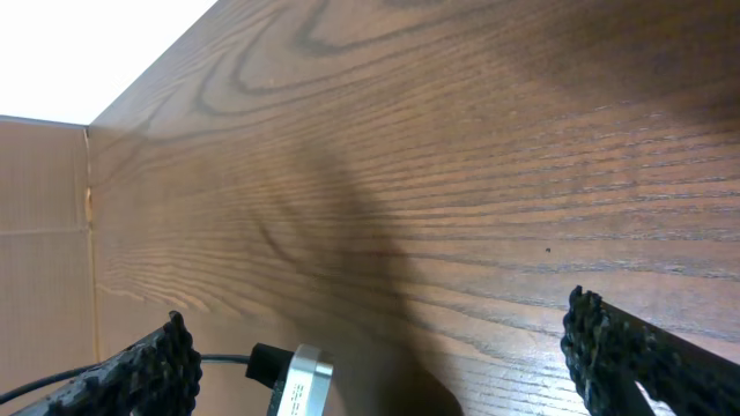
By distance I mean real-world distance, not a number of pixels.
The direct distance between the point at (508, 262) and the point at (489, 132) works out to 7.4 cm.
The direct distance between the point at (235, 145) and the point at (46, 244) works out to 60.2 cm.
The direct distance between the point at (487, 354) and the point at (44, 143) works out to 89.6 cm.
The camera is separated from the point at (710, 287) by 15.3 cm.
Out of the point at (46, 244) and the point at (489, 132), the one further from the camera is the point at (46, 244).
Of the point at (44, 143) and the point at (508, 262), the more remote from the camera is the point at (44, 143).
